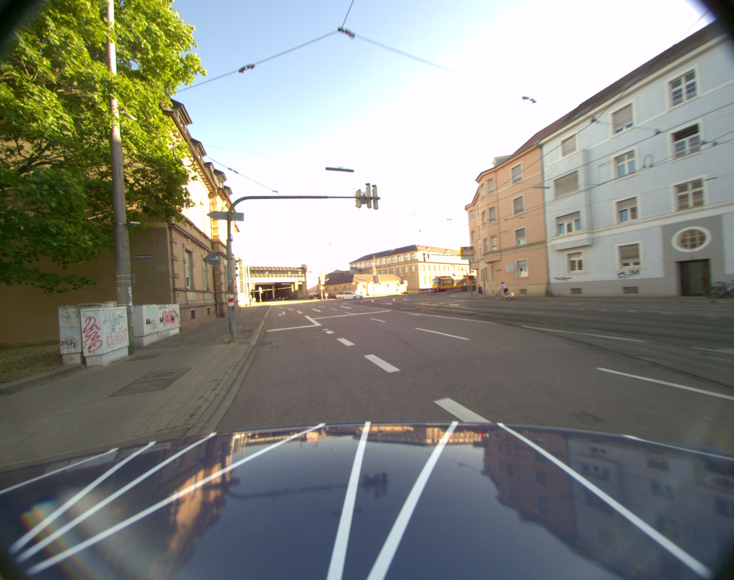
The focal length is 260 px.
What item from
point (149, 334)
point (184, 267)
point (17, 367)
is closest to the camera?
point (17, 367)

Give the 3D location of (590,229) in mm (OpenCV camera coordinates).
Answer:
(18075, -5126, 20979)

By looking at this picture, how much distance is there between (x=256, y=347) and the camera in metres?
9.44

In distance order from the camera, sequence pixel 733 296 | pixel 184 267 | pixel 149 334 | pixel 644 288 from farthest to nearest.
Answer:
pixel 644 288 > pixel 733 296 > pixel 184 267 > pixel 149 334

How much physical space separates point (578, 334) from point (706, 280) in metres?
17.0

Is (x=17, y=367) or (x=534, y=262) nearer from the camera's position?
(x=17, y=367)

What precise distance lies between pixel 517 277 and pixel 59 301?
111 ft

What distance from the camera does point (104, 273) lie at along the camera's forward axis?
1119cm

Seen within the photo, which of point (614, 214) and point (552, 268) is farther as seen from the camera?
point (552, 268)

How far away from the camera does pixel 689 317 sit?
9651 mm

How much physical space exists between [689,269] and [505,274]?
1391 cm

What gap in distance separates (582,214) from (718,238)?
762cm

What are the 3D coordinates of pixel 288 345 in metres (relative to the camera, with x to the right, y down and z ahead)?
(-2.90, 1.90, 9.32)

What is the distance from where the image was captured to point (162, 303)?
11883 millimetres

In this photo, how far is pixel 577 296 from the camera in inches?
889

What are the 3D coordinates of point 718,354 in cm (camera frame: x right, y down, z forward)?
(709, 125, 523)

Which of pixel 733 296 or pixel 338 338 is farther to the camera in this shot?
pixel 733 296

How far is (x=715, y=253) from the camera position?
1536 centimetres

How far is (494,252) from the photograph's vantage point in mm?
30374

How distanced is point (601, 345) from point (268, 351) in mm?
9369

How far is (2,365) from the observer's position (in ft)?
22.1

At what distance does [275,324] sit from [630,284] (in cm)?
2551

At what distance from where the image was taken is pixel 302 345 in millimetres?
9089
